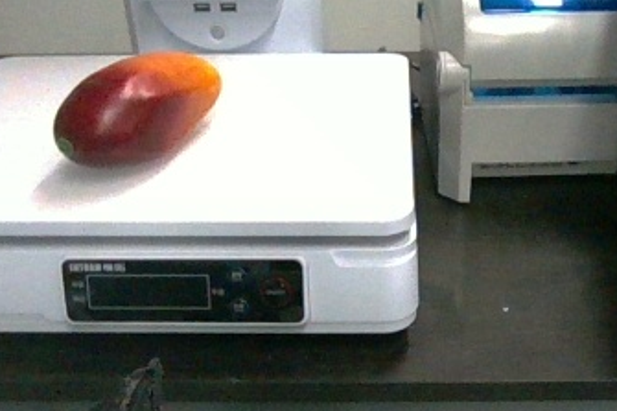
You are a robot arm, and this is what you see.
**Not the length, the width: how wide is the mango?**
About 6.4 centimeters

**What's the biggest dimension of the mango?**
About 10.2 centimeters

